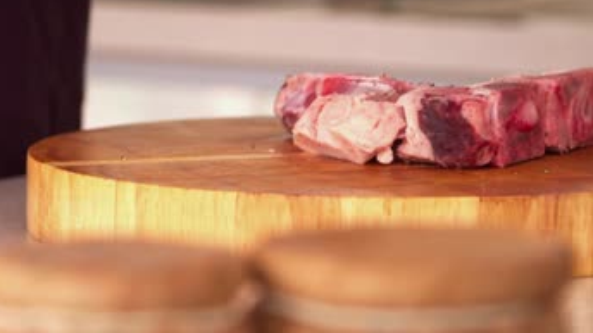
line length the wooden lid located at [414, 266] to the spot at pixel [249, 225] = 1.4 feet
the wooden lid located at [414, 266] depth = 2.8 feet
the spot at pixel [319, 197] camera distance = 4.1 feet
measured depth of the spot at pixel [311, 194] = 4.2 feet
